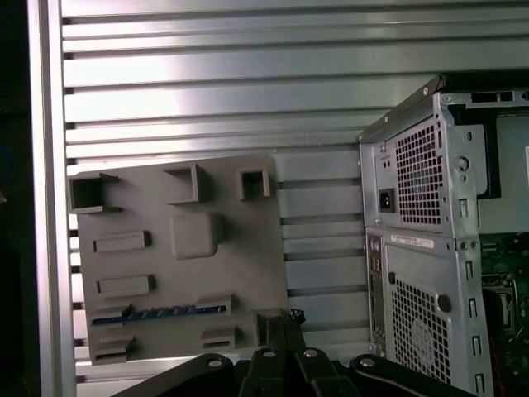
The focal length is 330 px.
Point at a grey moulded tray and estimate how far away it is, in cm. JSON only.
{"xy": [180, 244], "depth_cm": 21.5}
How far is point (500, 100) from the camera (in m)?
0.203
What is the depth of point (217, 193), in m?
0.354
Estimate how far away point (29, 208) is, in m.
1.159
